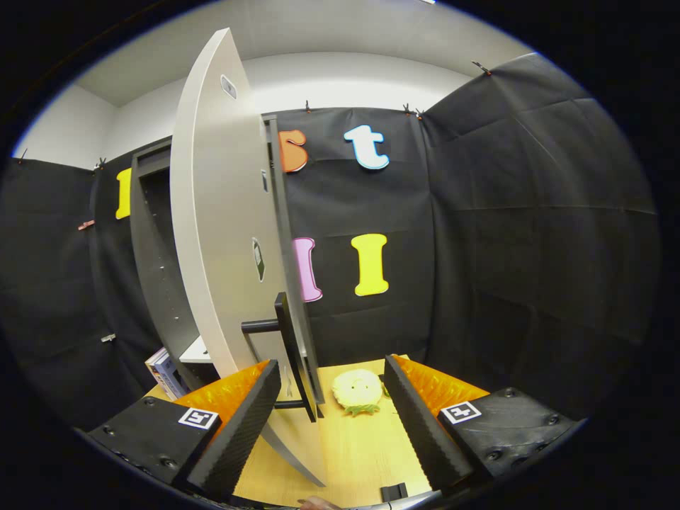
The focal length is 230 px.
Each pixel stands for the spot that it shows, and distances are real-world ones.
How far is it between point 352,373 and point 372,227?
703mm

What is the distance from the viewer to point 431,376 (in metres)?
0.100

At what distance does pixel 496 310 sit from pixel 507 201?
488mm

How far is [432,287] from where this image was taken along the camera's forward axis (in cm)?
112.8

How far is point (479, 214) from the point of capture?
0.800 metres

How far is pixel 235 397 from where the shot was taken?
0.276 ft

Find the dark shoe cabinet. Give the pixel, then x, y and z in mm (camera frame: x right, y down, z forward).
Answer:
(157, 263), at (-455, 18, 451)

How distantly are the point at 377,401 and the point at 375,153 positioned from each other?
113.9cm

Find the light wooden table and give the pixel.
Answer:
[358,454]

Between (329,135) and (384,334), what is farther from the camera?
(384,334)

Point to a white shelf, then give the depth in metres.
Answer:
(196,352), 0.481 metres

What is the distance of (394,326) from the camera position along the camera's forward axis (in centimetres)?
113.4

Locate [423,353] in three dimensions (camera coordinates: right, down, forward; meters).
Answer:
(0.502, 0.660, 1.203)

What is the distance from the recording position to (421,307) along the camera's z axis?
113.8 cm

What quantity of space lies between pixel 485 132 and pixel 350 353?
4.365 ft

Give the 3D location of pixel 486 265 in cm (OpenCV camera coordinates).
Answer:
(59.3, 4.4, 80.8)

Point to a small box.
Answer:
[165, 374]

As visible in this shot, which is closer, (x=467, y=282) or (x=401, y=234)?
(x=467, y=282)

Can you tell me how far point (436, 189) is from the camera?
100.9 centimetres

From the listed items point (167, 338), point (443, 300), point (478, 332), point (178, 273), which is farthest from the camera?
point (443, 300)

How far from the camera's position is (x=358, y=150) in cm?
97.0
